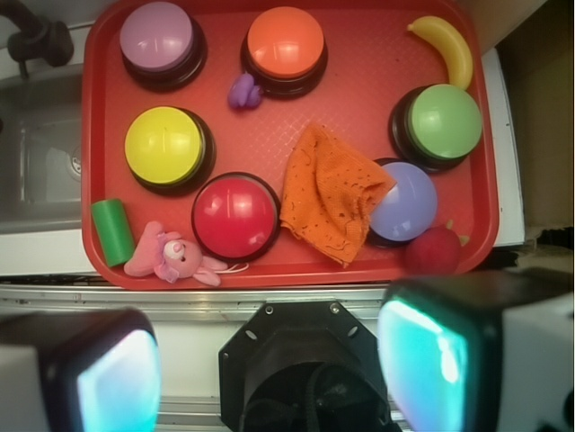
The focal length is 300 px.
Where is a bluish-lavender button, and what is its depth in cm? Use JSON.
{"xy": [408, 199], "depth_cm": 25.8}
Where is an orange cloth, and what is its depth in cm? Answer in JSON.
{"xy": [331, 193], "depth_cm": 26.1}
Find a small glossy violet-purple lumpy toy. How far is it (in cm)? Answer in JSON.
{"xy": [243, 91], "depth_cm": 27.5}
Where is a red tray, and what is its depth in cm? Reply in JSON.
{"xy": [360, 89], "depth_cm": 29.9}
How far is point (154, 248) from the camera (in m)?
0.271
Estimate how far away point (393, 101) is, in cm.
29.9
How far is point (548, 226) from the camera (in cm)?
27.1
